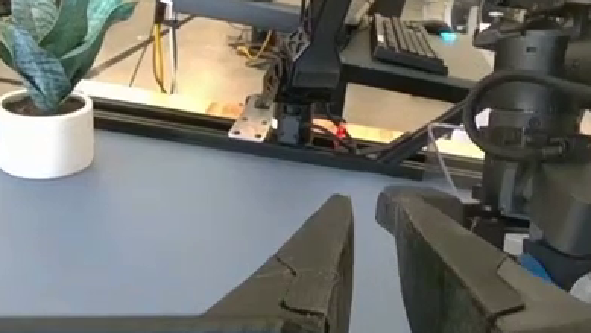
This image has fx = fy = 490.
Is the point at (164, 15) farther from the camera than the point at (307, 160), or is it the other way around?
the point at (164, 15)
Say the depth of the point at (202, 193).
57.2 cm
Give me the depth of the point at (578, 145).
28.3 cm
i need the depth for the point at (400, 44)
102.0 cm
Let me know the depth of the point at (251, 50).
368.2 cm
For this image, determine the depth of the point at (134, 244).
47.8 cm
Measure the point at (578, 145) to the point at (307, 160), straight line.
42.0 cm
